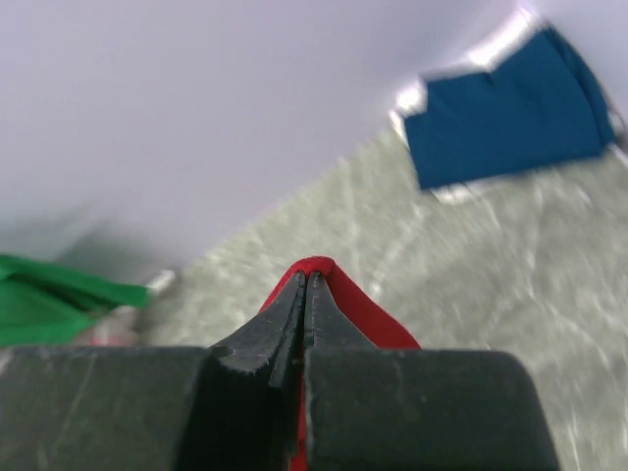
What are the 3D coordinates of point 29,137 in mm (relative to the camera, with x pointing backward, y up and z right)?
(-547, 137, -418)

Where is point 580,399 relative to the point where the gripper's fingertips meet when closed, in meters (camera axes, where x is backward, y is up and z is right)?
(-0.273, -0.166, 0.292)

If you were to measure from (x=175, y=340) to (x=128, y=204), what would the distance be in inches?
12.00

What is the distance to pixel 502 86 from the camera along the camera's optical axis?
556mm

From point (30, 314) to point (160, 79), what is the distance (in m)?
0.532

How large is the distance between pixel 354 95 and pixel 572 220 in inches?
14.79

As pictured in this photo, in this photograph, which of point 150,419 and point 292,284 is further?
point 292,284

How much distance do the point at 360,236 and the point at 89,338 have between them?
2.141 ft

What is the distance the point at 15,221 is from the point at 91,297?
0.183 metres

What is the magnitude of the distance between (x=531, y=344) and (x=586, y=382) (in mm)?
64

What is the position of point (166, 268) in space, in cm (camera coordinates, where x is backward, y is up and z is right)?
(-87.4, -7.9, -35.2)

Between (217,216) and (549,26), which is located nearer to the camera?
(549,26)

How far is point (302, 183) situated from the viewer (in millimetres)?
774

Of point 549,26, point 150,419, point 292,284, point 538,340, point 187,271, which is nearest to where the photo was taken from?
point 150,419

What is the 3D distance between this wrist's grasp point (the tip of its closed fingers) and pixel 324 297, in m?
0.036

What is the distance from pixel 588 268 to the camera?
466 mm

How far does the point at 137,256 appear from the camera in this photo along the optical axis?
0.815 meters

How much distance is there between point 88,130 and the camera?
56.4 centimetres

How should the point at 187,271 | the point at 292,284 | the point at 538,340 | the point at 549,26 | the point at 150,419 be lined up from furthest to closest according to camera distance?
the point at 187,271 > the point at 549,26 > the point at 538,340 > the point at 292,284 > the point at 150,419

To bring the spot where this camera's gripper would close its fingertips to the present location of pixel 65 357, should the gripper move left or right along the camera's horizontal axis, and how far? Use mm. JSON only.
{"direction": "left", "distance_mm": 17}

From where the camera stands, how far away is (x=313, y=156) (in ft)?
2.386

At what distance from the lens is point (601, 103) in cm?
49.1

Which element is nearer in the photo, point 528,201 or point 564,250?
point 564,250

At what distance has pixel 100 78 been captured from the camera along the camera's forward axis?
0.510m

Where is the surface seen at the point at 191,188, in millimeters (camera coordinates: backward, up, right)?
(-709, 82, -239)

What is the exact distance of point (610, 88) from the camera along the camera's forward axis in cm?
48.5

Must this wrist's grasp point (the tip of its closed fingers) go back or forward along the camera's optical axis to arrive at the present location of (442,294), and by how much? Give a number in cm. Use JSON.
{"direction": "forward", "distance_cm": 40.0}
